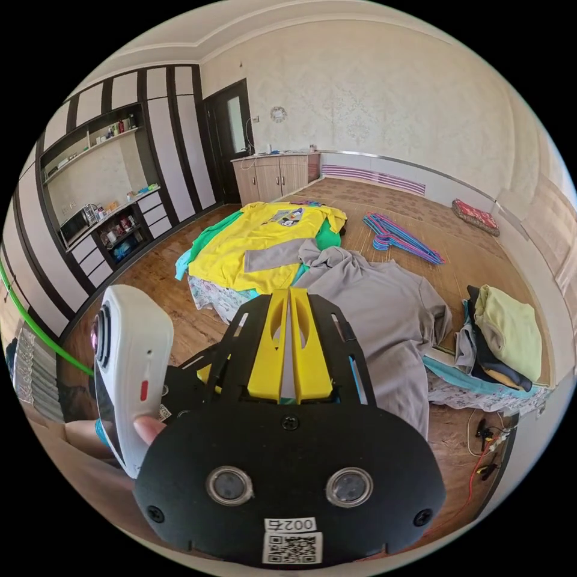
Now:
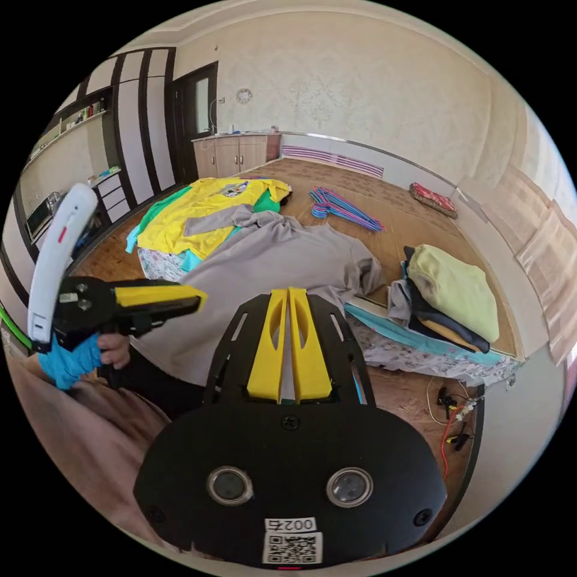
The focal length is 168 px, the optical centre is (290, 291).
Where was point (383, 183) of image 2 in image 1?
[427, 201]
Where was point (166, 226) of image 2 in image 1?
[221, 256]
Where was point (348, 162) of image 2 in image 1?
[390, 180]
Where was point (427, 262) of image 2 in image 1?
[494, 311]
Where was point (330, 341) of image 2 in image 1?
on the gripper
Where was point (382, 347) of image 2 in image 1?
[441, 389]
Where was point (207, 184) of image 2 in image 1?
[257, 209]
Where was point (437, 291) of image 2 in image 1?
[503, 344]
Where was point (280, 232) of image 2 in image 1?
[351, 273]
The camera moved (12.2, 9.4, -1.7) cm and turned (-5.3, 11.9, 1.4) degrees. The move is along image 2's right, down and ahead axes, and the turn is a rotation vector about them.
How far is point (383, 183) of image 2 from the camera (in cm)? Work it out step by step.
Match in image 1: (427, 201)
Lens distortion: too large to triangulate
Estimated depth: about 161.6 cm
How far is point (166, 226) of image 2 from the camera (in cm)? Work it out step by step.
Match in image 1: (221, 256)
Lens distortion: too large to triangulate
Estimated depth: about 59.9 cm
